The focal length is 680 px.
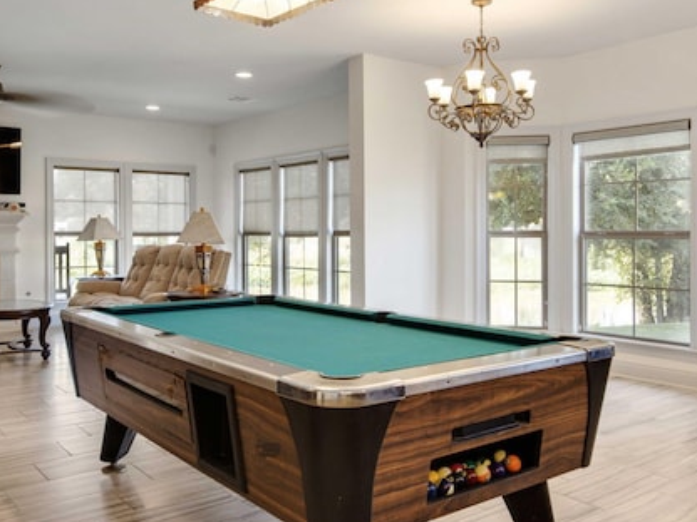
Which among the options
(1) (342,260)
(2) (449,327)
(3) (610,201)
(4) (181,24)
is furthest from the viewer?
(1) (342,260)

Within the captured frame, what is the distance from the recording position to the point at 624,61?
5.39m

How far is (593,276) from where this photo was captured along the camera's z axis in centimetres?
579

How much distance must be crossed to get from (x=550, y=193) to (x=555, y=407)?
4029 mm

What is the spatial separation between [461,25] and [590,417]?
11.1 feet

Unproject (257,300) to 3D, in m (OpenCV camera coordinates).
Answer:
(-0.52, 0.22, 3.83)

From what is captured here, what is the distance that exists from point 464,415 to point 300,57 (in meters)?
4.46

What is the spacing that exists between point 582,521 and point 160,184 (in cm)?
744

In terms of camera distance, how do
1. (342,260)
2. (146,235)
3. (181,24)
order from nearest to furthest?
(181,24), (342,260), (146,235)

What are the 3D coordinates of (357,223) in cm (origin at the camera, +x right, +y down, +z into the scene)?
(7, -32, 567)

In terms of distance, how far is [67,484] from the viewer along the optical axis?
10.5 feet

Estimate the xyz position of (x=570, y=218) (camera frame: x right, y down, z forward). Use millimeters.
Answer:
(1889, -369, 5808)

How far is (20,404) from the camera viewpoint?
4631 mm

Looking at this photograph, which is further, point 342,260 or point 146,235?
point 146,235

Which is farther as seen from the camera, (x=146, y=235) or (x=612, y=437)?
(x=146, y=235)

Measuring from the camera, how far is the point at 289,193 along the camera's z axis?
819cm

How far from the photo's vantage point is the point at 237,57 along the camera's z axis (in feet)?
18.8

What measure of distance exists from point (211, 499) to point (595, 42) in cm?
442

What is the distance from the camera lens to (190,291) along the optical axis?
597 cm

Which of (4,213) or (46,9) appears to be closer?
(46,9)

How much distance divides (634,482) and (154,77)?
5.34 m

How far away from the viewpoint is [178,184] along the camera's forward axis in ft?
30.2

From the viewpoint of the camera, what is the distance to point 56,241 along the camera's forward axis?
8261mm
